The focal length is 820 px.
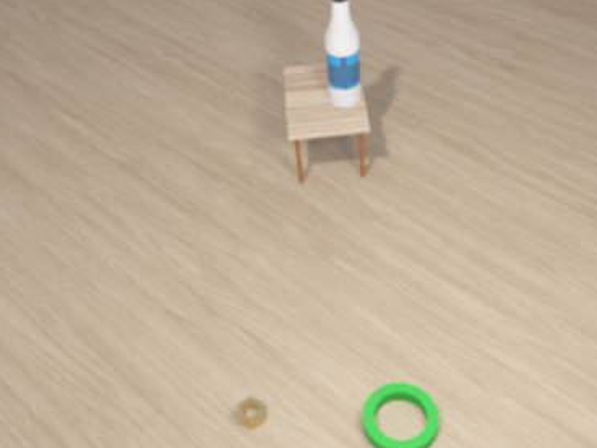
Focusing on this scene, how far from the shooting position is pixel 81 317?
1398 mm

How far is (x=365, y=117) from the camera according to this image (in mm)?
1486

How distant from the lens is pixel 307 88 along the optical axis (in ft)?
5.11

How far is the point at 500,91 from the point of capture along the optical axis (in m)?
1.72

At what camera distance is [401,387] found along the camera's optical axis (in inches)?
48.52

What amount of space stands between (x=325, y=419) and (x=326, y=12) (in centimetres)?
109.5

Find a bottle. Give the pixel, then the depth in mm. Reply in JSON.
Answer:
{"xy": [343, 52], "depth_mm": 1420}

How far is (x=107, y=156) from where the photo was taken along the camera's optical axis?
1676 millimetres

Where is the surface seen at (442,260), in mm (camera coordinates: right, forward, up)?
(247, 1420, -62)

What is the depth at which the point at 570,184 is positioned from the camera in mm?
1518

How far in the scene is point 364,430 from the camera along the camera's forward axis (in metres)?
1.21

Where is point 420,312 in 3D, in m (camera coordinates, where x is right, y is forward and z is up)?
(0.199, 1.350, -0.143)
